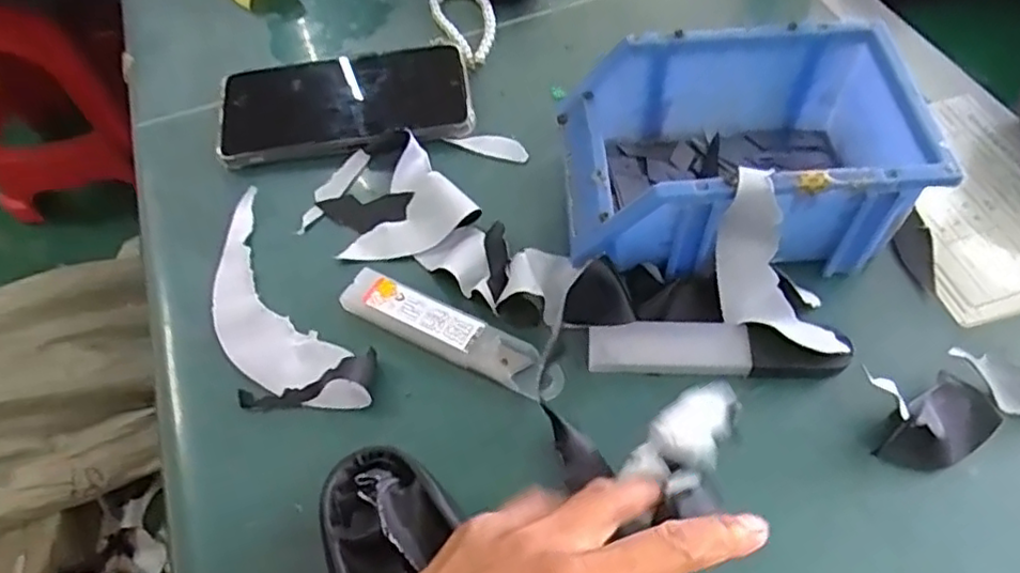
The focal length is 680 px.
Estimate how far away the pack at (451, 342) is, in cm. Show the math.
Edge pixels: (348, 285), (563, 387)
Physical size ≈ 12.5 cm
Size in the image = √((563 - 348)² + (387 - 285)²) = 238 px
Depth = focal length · physical size / size in the image = 680 · 12.5 / 238 = 35.7 cm
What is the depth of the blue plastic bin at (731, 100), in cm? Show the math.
Edge pixels: (567, 189), (961, 168)
Physical size ≈ 21.8 cm
Size in the image = √((961 - 567)² + (189 - 168)²) = 395 px
Depth = focal length · physical size / size in the image = 680 · 21.8 / 395 = 37.5 cm
